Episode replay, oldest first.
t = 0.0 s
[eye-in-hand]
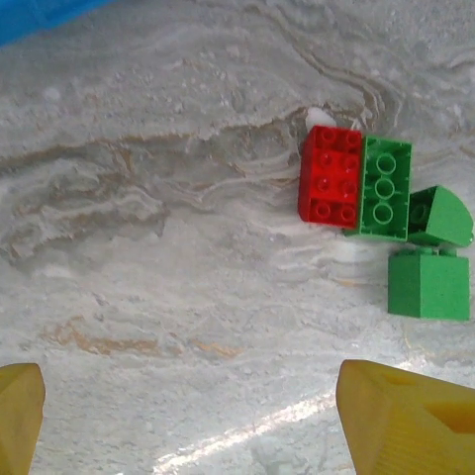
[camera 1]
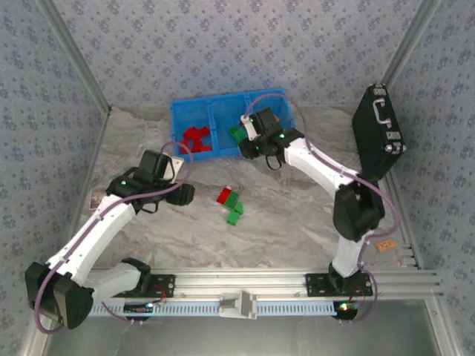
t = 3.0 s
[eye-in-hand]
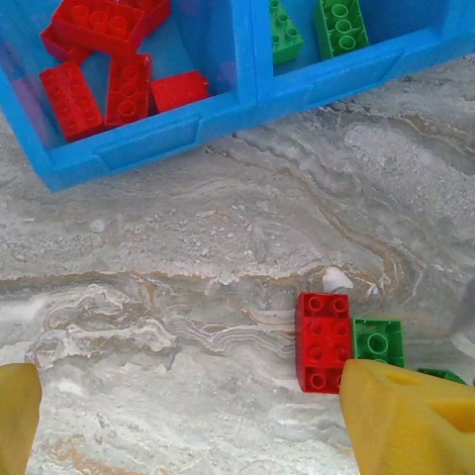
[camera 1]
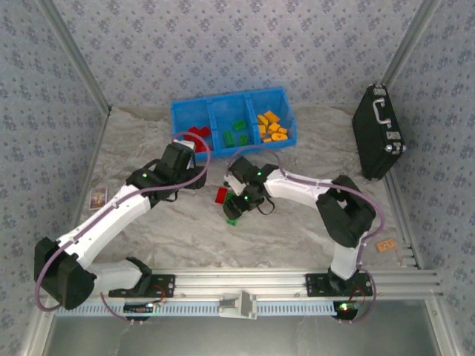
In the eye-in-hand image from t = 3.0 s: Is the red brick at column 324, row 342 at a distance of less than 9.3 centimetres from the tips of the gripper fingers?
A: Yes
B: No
B: No
